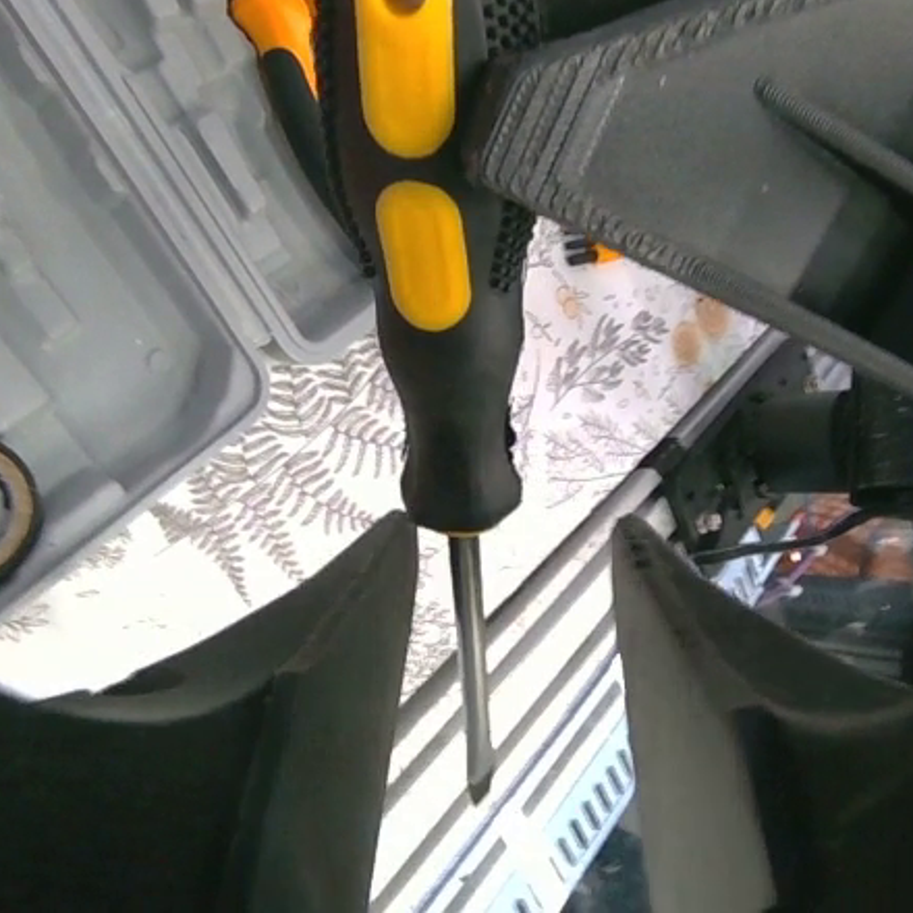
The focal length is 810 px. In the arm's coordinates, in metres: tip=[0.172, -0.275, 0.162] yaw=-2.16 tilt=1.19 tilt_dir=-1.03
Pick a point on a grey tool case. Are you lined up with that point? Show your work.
Grey tool case: pixel (98, 237)
Going straight down, the gripper lands at: (159, 523)
Error right in the picture: about -0.027 m
Error up in the picture: about 0.083 m
Picture right, in the arm's axes = (cos(yaw), sin(yaw)) = (cos(-2.16), sin(-2.16)) = (-0.556, -0.831)
Picture up, in the arm's axes = (-sin(yaw), cos(yaw)) = (0.831, -0.556)
Move = error right * picture right + error up * picture up = -0.027 * (-0.556, -0.831) + 0.083 * (0.831, -0.556) = (0.084, -0.024) m
Goal = tip + move = (0.172, -0.275) + (0.084, -0.024) = (0.256, -0.299) m
Distance to move = sqrt(0.084^2 + (-0.024)^2) = 0.087 m
Lined up (within 0.02 m)? 0.087 >= 0.02, so no
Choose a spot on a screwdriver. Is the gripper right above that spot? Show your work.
Screwdriver: pixel (411, 9)
Going straight down, the gripper lands at: (159, 523)
Error right in the picture: about -0.063 m (as if seen from straight overhead; perspective puts the point's pixel right of the landing spot)
Error up in the picture: about 0.051 m
Picture right, in the arm's axes = (cos(yaw), sin(yaw)) = (cos(-2.16), sin(-2.16)) = (-0.556, -0.831)
Picture up, in the arm's axes = (-sin(yaw), cos(yaw)) = (0.831, -0.556)
Move = error right * picture right + error up * picture up = -0.063 * (-0.556, -0.831) + 0.051 * (0.831, -0.556) = (0.077, 0.024) m
Goal = tip + move = (0.172, -0.275) + (0.077, 0.024) = (0.249, -0.251) m
Distance to move = sqrt(0.077^2 + 0.024^2) = 0.081 m
Lined up (within 0.02 m)? 0.081 >= 0.02, so no
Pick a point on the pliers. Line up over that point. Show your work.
Pliers: pixel (272, 9)
Going straight down, the gripper lands at: (159, 523)
Error right in the picture: about 0.013 m
Error up in the picture: about 0.166 m
Picture right, in the arm's axes = (cos(yaw), sin(yaw)) = (cos(-2.16), sin(-2.16)) = (-0.556, -0.831)
Picture up, in the arm's axes = (-sin(yaw), cos(yaw)) = (0.831, -0.556)
Move = error right * picture right + error up * picture up = 0.013 * (-0.556, -0.831) + 0.166 * (0.831, -0.556) = (0.131, -0.103) m
Goal = tip + move = (0.172, -0.275) + (0.131, -0.103) = (0.303, -0.378) m
Distance to move = sqrt(0.131^2 + (-0.103)^2) = 0.167 m
Lined up to begin with (within 0.02 m)? 0.167 >= 0.02, so no
